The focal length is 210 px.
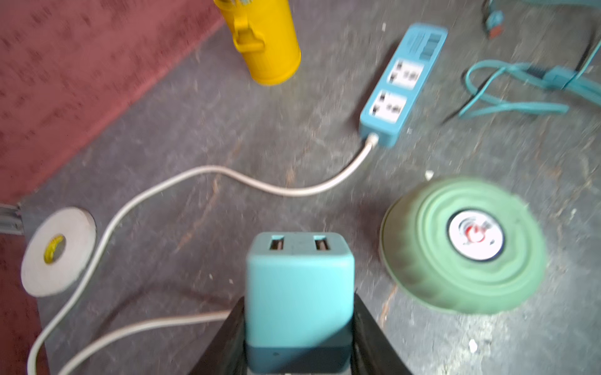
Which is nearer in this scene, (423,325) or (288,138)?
(423,325)

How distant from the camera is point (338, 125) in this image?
0.30 metres

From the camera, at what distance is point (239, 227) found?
0.917 feet

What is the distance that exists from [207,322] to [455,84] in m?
0.42

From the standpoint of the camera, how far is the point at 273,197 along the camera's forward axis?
0.28m

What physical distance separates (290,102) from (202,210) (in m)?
0.20

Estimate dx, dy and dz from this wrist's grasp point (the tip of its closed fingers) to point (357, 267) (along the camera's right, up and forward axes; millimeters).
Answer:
(66, -34, 138)

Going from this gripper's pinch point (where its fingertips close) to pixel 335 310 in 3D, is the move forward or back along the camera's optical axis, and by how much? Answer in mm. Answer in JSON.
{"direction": "back", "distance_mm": 22}

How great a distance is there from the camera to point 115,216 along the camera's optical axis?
322 mm

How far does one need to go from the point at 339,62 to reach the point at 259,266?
13.47 inches

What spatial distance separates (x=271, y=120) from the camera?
1.068 ft

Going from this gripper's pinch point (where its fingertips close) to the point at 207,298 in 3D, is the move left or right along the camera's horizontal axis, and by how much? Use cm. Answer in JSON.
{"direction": "left", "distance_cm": 11.1}

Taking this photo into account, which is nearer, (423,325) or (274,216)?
(423,325)

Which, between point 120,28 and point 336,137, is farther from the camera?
point 120,28

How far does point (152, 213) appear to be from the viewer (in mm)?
318

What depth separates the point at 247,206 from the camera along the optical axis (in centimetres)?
28.7

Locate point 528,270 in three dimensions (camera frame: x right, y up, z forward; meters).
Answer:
(0.122, -0.042, 0.112)

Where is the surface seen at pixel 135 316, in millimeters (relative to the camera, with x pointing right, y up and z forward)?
(-210, -158, 272)

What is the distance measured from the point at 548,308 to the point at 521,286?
141mm

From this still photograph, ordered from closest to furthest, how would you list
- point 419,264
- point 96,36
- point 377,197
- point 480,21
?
1. point 419,264
2. point 377,197
3. point 480,21
4. point 96,36

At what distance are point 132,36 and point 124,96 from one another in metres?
0.11

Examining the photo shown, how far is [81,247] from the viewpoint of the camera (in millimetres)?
316

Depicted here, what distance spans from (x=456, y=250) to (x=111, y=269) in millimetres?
411

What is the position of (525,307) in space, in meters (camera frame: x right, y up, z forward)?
(0.206, -0.104, 0.191)

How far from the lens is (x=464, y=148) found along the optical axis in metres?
0.25

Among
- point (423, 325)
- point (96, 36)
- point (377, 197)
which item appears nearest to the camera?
point (423, 325)

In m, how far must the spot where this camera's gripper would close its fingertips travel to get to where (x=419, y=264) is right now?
0.08
